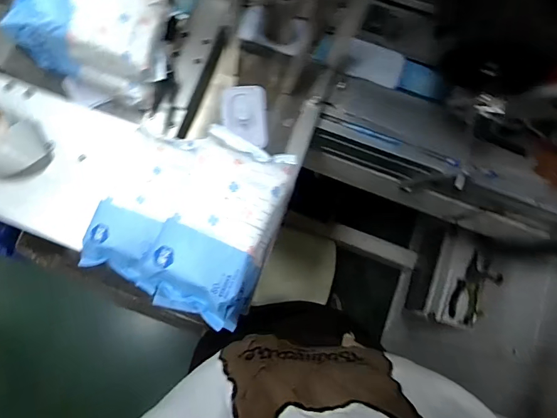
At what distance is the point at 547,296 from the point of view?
2.522ft

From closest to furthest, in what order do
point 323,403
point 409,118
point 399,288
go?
1. point 323,403
2. point 409,118
3. point 399,288

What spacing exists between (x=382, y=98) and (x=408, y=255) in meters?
0.776

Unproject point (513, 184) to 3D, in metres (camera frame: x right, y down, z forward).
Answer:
(0.327, -0.035, 0.644)

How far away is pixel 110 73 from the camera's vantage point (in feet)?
1.588

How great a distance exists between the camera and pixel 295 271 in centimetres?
123.8

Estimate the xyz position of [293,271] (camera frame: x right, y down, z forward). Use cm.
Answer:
(3.8, 18.7, 123.7)

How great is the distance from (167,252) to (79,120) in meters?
0.280

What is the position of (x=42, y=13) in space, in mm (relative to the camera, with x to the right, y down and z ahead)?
(-261, -218, 407)

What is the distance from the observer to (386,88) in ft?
2.124

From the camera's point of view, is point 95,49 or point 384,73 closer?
point 95,49

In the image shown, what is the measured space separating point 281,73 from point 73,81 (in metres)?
0.322

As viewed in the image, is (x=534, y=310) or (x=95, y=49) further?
(x=534, y=310)

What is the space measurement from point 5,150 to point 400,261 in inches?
44.91

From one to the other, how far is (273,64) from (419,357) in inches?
36.17

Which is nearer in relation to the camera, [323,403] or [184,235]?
[323,403]

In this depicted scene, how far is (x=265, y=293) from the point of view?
1233mm

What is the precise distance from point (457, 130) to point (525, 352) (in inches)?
17.07

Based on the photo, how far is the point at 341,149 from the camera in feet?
2.151

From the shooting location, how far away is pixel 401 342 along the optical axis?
126.7cm

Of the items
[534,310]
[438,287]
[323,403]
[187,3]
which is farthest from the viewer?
[438,287]

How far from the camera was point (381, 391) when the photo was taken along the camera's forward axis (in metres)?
0.311

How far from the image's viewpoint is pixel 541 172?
0.652m
